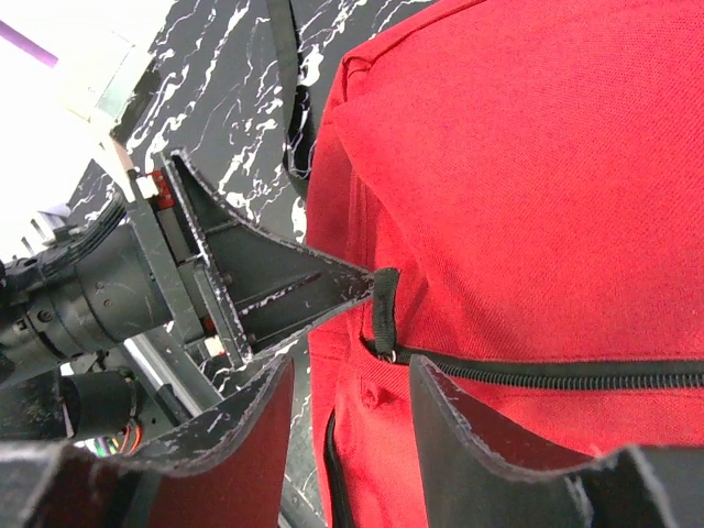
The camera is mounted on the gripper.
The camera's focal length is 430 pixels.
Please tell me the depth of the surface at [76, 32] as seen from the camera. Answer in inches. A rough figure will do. 19 inches
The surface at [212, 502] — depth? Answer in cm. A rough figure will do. 6 centimetres
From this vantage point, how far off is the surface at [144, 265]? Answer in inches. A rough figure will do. 8 inches
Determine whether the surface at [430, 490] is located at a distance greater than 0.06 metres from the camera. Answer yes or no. yes
